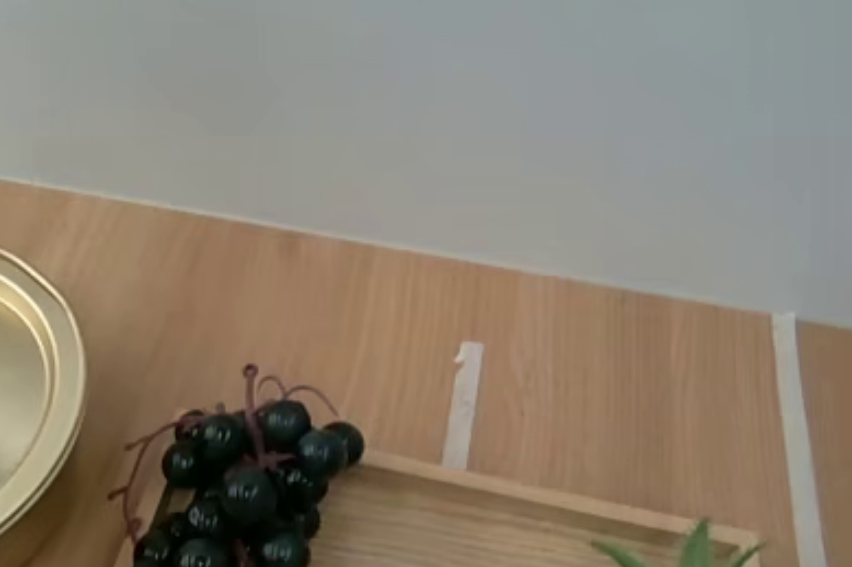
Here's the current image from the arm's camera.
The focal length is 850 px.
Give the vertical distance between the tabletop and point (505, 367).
Its height is 0 mm.
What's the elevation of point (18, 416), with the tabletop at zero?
Its height is 70 mm.
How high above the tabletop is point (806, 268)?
It's 36 mm up.
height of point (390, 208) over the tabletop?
Its height is 28 mm.
